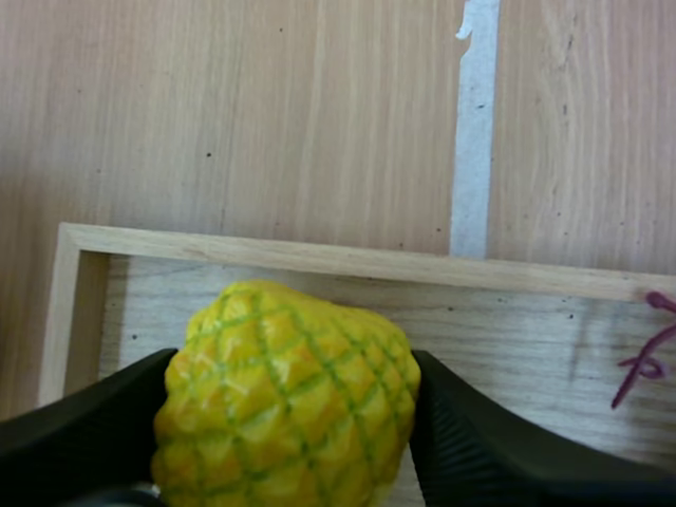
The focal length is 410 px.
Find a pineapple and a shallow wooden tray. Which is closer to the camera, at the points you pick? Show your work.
Pineapple: at (289, 407), depth ~ 7.3 cm
Shallow wooden tray: at (536, 335), depth ~ 12.5 cm
Compare the depths: 7.3 < 12.5
Closer to the camera: pineapple
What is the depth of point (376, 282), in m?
0.13
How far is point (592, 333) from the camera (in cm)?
12.3
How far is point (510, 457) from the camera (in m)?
0.06
